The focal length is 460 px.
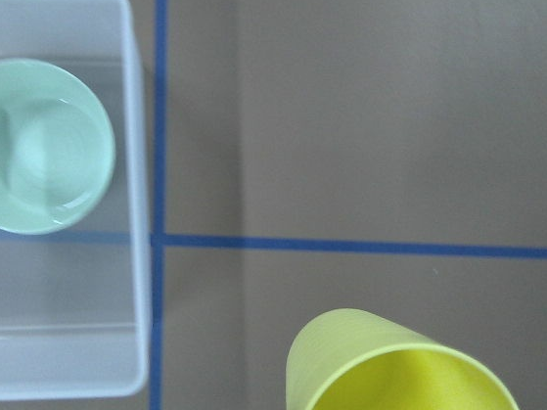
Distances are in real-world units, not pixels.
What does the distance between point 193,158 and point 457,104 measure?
0.231 metres

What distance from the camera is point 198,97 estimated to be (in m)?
0.363

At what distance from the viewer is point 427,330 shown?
0.395m

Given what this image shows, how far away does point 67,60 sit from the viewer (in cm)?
34.6

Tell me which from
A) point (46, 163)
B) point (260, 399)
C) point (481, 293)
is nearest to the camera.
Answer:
point (46, 163)

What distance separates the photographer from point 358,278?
38.6 cm

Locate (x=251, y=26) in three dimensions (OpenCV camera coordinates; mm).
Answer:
(-18, -145, 368)

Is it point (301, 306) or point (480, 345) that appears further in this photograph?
point (480, 345)

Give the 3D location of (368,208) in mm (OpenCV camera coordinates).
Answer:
(80, 3, 386)

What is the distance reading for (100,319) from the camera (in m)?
0.354

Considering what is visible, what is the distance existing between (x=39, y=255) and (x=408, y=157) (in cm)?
30.9

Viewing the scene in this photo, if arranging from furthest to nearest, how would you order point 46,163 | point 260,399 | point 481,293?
1. point 481,293
2. point 260,399
3. point 46,163

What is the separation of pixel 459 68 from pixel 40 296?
0.391 meters

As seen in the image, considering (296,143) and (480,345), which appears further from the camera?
(480,345)

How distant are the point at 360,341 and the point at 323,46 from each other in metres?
0.260

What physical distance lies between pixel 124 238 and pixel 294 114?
0.553 ft

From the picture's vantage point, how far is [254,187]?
371 mm

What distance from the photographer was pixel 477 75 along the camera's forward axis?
39.8 centimetres

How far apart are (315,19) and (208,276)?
22.9cm

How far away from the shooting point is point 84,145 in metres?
0.348

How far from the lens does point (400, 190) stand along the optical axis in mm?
390

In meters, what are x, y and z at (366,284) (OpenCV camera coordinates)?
(0.078, 0.067, 0.387)

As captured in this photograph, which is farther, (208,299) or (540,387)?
(540,387)
